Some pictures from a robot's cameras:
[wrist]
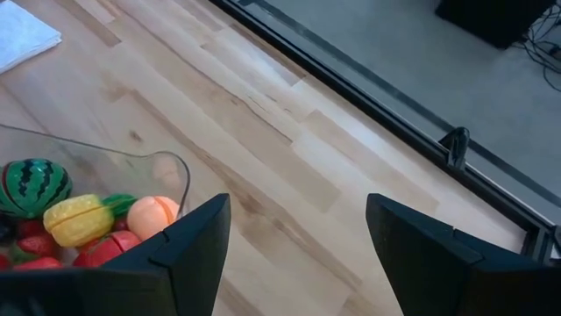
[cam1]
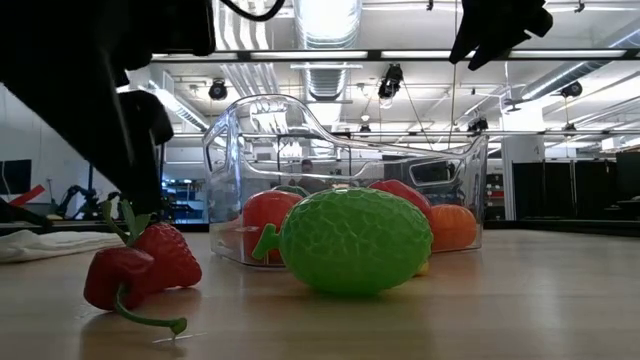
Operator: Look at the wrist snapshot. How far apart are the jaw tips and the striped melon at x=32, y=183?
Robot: 29.2 centimetres
